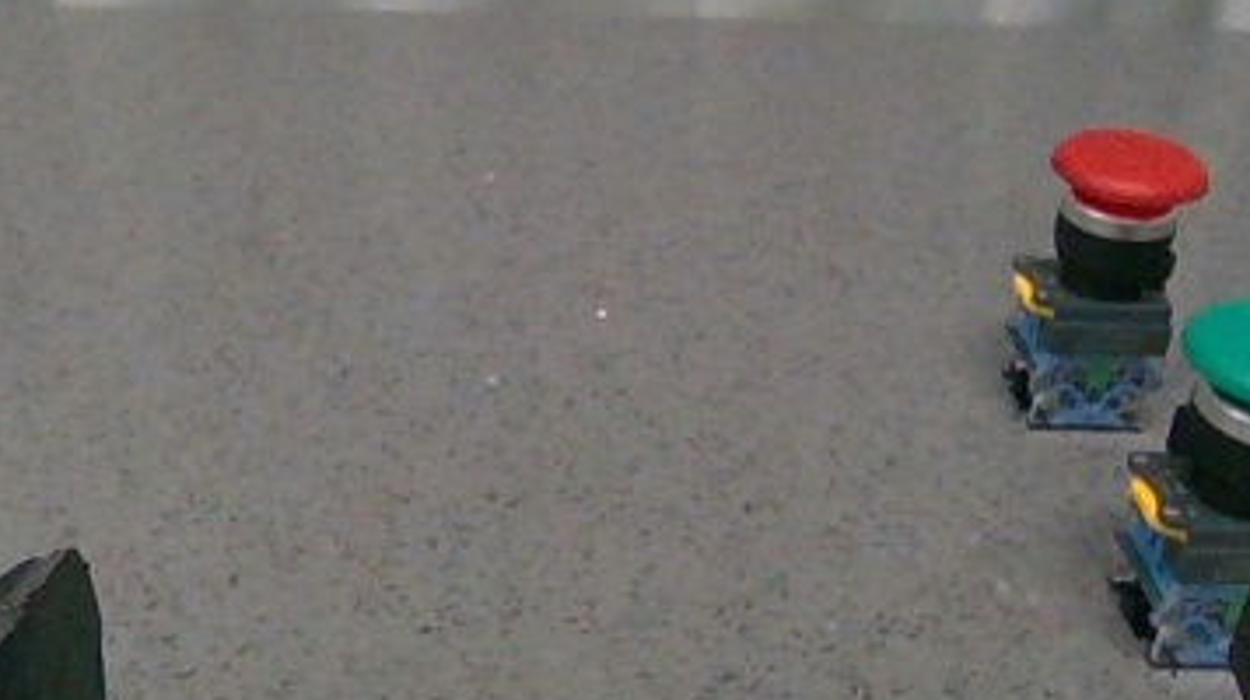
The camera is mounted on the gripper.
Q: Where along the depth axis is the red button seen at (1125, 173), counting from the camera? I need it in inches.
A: 13.9
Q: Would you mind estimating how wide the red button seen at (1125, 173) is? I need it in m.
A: 0.036
